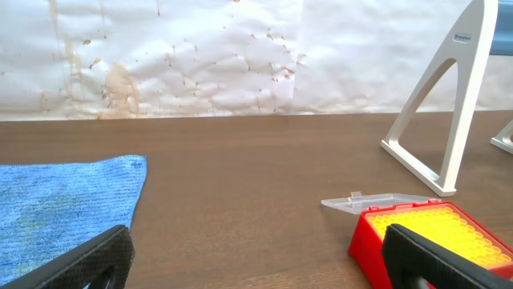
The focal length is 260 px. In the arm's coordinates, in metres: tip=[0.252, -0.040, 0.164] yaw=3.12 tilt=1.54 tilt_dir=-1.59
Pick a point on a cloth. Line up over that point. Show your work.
Cloth: pixel (65, 200)
Spot straight below the gripper: below the image
Gap right in the image ≈ -0.245 m
Gap up in the image ≈ 0.179 m
Image right, in the arm's axes = (cos(yaw), sin(yaw)) = (cos(3.12), sin(3.12)) = (-1.000, 0.022)
Image up, in the arm's axes = (-sin(yaw), cos(yaw)) = (-0.022, -1.000)
Move = gap right · image right + gap up · image up = -0.245 · (-1.000, 0.022) + 0.179 · (-0.022, -1.000) = (0.241, -0.184) m
Goal = tip + move = (0.252, -0.040) + (0.241, -0.184) = (0.493, -0.224) m
Distance to move = √(0.241² + (-0.184)²) = 0.303 m
Lined up before moving (within 0.02 m)? 0.303 ≥ 0.02, so no
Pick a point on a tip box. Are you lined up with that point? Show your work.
Tip box: pixel (434, 233)
Spot straight below the gripper: below the image
Gap right in the image ≈ 0.188 m
Gap up in the image ≈ 0.135 m
Image right, in the arm's axes = (cos(yaw), sin(yaw)) = (cos(3.12), sin(3.12)) = (-1.000, 0.022)
Image up, in the arm's axes = (-sin(yaw), cos(yaw)) = (-0.022, -1.000)
Move = gap right · image right + gap up · image up = 0.188 · (-1.000, 0.022) + 0.135 · (-0.022, -1.000) = (-0.191, -0.131) m
Goal = tip + move = (0.252, -0.040) + (-0.191, -0.131) = (0.061, -0.171) m
Distance to move = √((-0.191)² + (-0.131)²) = 0.232 m
Lined up (within 0.02 m)? 0.232 ≥ 0.02, so no
